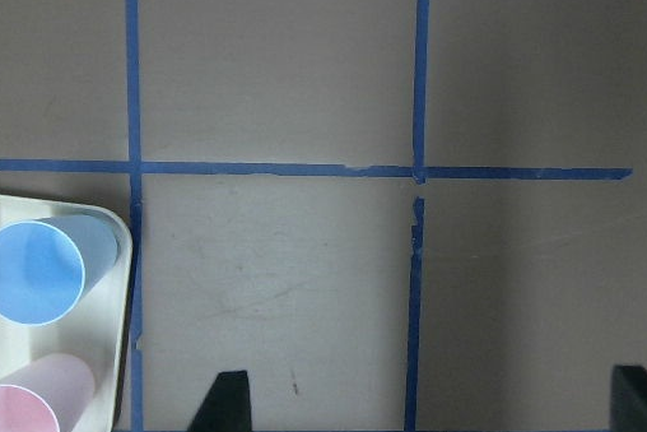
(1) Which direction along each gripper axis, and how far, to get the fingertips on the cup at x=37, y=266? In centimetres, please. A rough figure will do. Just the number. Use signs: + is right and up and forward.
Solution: [-29, -6, 30]
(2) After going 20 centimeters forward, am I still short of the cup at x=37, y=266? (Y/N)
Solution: Y
